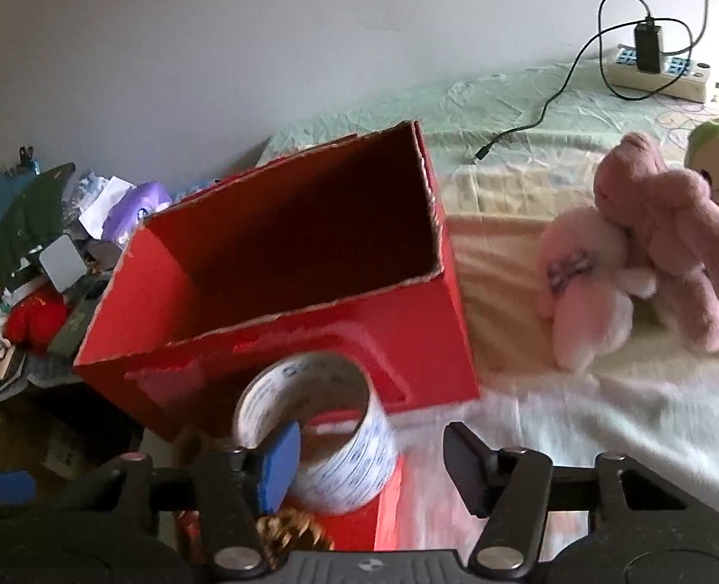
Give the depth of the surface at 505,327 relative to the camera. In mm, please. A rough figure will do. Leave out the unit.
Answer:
331
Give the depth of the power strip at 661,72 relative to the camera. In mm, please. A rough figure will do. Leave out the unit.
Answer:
449
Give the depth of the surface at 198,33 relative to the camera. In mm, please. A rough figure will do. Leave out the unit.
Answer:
636
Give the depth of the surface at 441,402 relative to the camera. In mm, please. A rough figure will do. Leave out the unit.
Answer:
303
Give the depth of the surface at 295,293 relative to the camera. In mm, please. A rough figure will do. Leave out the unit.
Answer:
445
